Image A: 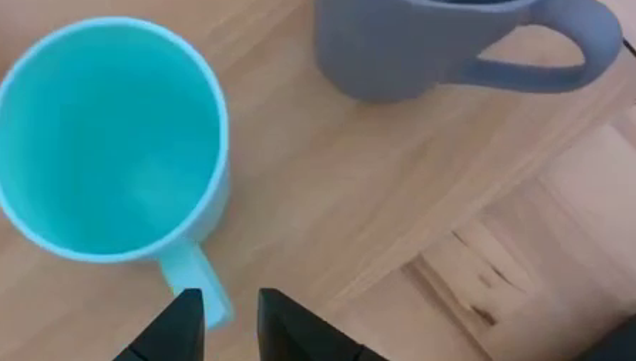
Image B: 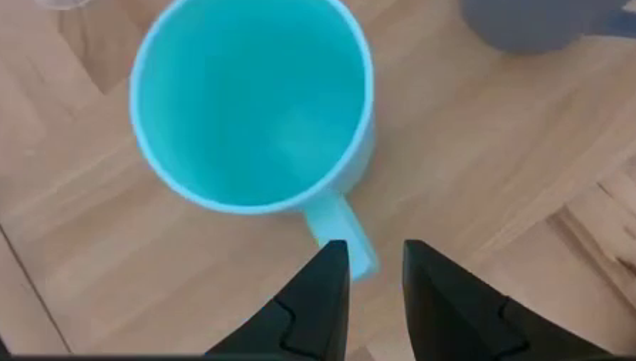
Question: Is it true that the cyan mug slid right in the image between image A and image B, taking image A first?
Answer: yes

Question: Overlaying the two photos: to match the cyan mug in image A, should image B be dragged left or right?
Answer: left

